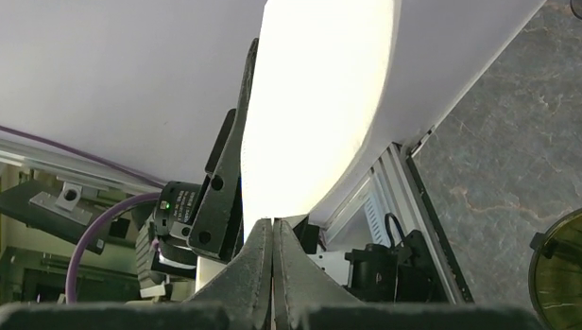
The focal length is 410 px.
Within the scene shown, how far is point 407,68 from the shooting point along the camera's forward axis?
0.728 meters

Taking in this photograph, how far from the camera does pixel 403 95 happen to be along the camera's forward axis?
0.765m

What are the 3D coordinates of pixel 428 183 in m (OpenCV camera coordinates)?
(0.239, 0.033, 0.715)

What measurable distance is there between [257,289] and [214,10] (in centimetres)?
61.6

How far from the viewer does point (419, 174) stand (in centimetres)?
73.9

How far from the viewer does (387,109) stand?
0.786m

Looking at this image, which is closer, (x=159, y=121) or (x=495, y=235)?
(x=495, y=235)

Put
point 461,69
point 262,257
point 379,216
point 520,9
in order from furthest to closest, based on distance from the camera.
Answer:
point 379,216, point 461,69, point 520,9, point 262,257

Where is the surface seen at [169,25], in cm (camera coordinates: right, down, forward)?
(-18.9, -21.7, 63.4)

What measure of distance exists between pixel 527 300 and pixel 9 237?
504.0cm

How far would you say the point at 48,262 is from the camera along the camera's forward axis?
4.379m

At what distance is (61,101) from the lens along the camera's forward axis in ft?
2.322

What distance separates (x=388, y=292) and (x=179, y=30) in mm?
504

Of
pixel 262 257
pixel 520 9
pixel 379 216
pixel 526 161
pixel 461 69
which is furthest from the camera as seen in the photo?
pixel 379 216

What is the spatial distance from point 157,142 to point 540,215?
64.4 cm

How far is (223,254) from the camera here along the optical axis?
0.236 metres

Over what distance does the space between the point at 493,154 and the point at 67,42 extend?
67.5 centimetres

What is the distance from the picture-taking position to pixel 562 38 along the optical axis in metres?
0.553

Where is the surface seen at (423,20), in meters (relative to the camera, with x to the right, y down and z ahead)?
(0.214, -0.233, 0.669)

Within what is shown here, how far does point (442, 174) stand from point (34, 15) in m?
0.689

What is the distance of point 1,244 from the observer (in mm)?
4287

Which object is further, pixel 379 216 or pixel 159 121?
pixel 379 216

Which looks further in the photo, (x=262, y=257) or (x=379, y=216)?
(x=379, y=216)
